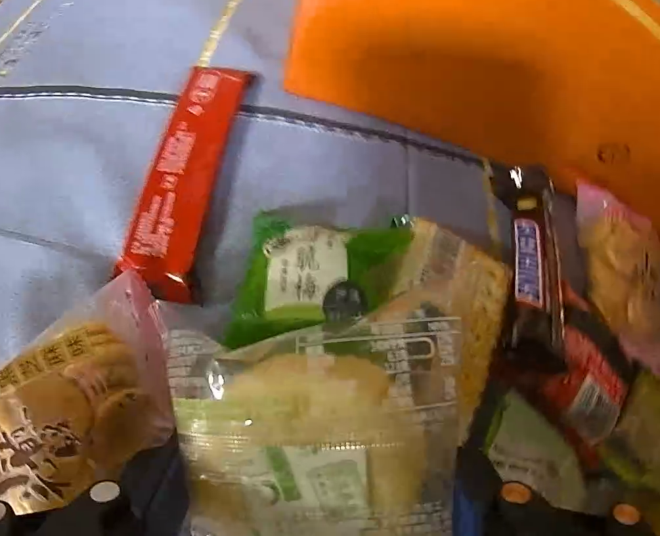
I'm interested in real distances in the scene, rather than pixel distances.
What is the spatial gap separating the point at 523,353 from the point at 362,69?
14.9 centimetres

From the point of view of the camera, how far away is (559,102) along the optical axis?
0.168m

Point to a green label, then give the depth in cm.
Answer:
[282,475], 8.9 cm

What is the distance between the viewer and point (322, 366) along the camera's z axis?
0.307ft

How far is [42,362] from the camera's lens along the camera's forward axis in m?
0.102

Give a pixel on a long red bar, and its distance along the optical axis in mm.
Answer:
(184, 177), 158 mm

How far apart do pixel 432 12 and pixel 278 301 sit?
5.37 inches

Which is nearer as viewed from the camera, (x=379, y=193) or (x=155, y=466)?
(x=155, y=466)

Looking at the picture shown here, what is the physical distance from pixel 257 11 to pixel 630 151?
0.807 feet

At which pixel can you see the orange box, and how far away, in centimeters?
[480, 45], 15.4 centimeters

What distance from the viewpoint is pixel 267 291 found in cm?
13.1

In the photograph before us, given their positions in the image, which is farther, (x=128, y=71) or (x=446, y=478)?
(x=128, y=71)

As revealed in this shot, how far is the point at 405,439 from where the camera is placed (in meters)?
0.089

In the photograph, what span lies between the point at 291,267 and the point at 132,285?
0.186ft

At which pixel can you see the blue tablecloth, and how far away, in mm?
[20,144], 157 mm

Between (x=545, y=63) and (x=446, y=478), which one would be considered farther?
(x=545, y=63)

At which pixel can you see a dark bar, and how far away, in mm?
[529,268], 162 mm

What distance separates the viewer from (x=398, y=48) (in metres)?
0.166

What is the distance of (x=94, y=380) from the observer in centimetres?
10.6

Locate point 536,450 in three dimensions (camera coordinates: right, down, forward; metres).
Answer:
(0.088, 0.073, 0.140)

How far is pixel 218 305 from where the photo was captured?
0.499ft

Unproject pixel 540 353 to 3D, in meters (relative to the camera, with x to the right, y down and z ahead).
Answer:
(0.089, 0.033, 0.150)

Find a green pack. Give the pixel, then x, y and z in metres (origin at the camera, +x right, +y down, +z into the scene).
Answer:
(309, 275), at (-0.006, 0.002, 0.129)
